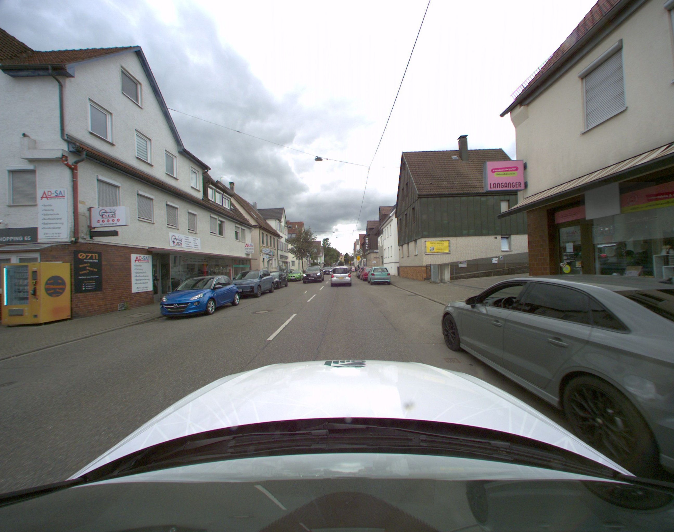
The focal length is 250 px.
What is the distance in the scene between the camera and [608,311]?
6.64 ft

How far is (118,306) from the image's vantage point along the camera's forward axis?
10.5m

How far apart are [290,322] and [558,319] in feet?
19.9

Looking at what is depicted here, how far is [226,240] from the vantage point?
805 inches

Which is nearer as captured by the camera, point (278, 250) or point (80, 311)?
point (80, 311)

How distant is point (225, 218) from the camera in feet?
66.2

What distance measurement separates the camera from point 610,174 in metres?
4.90

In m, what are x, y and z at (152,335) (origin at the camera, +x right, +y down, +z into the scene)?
(-4.97, 1.85, 6.62)

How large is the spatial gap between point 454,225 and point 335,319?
54.2ft

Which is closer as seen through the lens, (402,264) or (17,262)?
(17,262)

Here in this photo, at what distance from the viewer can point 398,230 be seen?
28.2 m

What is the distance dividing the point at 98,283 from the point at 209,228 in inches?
350

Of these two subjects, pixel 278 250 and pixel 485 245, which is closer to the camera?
pixel 485 245

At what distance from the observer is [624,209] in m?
5.84

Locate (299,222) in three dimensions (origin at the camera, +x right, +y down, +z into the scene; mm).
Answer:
(-10254, -9904, 60583)

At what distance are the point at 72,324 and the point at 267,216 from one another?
107 ft

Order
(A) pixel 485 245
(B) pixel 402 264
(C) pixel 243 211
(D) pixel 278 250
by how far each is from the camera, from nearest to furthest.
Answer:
(A) pixel 485 245, (B) pixel 402 264, (C) pixel 243 211, (D) pixel 278 250

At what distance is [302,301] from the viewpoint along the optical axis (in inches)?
470

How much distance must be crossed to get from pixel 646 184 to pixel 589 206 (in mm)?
1230

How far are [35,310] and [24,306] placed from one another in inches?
14.8

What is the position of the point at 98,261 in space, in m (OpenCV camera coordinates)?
(-9.32, -0.10, 9.68)

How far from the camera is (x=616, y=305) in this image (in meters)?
2.04

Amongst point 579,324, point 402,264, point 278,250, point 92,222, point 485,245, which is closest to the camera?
point 579,324
